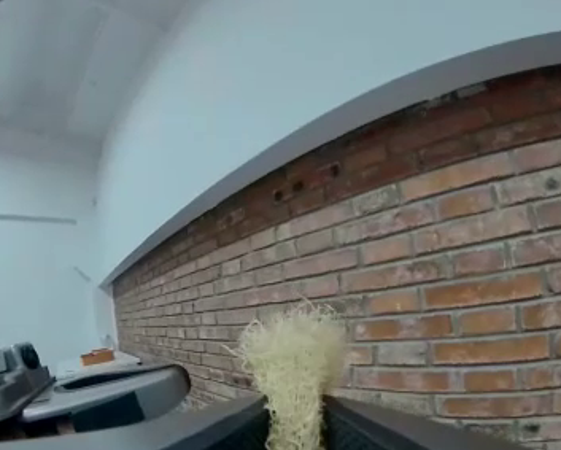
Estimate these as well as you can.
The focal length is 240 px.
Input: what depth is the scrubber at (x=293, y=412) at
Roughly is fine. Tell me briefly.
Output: It's 7 centimetres away.
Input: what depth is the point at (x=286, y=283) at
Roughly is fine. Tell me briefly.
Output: It's 68 centimetres away.
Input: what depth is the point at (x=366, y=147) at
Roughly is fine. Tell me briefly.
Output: It's 59 centimetres away.
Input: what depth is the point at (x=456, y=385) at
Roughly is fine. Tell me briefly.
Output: It's 34 centimetres away.
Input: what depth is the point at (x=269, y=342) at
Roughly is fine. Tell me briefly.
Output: It's 9 centimetres away.
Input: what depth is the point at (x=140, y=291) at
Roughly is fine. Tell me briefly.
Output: It's 157 centimetres away.
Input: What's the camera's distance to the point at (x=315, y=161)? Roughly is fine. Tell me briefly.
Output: Close to 69 centimetres.
